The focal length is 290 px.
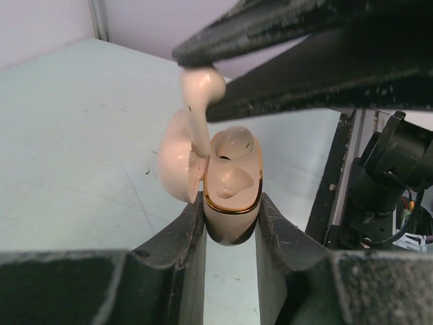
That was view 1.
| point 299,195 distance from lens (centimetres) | 44.4 |
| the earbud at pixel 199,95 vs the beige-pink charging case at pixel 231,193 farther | beige-pink charging case |
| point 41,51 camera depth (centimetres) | 72.5 |
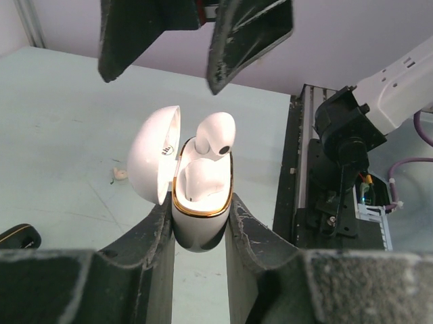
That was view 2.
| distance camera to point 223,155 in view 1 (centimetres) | 12.1 |
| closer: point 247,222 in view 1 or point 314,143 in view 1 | point 247,222 in view 1 |
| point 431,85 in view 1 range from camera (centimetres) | 7.5 |
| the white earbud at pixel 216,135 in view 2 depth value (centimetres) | 11.7 |
